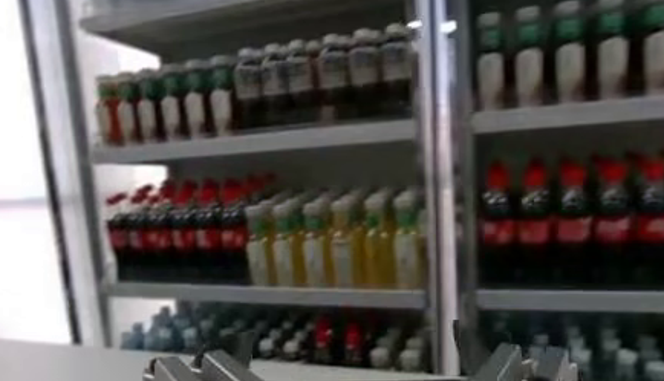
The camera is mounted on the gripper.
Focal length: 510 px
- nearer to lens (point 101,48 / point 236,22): point 236,22
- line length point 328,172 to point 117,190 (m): 1.14
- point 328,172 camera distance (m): 1.48
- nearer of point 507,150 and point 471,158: point 471,158
